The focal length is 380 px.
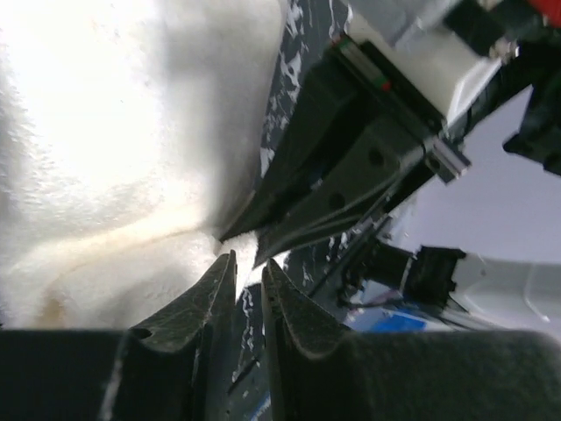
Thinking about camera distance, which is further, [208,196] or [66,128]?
[208,196]

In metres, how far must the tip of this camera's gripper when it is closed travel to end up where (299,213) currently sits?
0.050

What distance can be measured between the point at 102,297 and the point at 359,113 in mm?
130

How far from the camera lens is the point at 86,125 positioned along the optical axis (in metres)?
0.128

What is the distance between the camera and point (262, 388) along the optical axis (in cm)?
37.6

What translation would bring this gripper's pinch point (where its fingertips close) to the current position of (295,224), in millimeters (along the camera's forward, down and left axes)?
(43, -13, -21)

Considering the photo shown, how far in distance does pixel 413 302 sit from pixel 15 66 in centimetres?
53.3

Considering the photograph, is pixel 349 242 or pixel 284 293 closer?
pixel 284 293

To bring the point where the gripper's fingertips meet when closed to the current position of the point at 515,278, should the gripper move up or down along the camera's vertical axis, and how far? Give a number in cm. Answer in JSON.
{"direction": "down", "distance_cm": 5.7}

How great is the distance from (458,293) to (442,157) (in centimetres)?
39.2

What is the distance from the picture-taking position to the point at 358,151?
15.9 centimetres

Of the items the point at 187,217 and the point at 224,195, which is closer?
the point at 187,217

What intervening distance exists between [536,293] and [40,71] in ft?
1.602

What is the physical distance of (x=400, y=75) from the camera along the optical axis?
0.156 meters

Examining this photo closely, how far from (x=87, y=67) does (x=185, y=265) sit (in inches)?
3.71

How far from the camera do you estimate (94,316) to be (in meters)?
0.138

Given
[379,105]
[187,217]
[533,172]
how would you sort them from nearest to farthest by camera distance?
[379,105] → [187,217] → [533,172]

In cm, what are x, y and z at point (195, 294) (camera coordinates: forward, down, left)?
(9.9, 2.2, 2.3)

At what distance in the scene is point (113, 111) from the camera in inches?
5.37

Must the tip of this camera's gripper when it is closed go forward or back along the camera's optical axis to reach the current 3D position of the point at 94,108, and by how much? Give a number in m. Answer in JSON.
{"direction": "back", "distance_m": 0.019}

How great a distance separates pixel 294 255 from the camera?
0.356 m

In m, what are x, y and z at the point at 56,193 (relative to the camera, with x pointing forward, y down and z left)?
(0.124, -0.006, 0.077)

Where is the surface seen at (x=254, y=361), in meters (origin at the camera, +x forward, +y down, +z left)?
(0.346, 0.139, 0.024)

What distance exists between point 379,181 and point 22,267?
139mm

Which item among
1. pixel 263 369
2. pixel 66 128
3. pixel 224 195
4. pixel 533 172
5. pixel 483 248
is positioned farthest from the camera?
pixel 483 248

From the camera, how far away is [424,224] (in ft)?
2.779

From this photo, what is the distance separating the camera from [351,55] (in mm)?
160
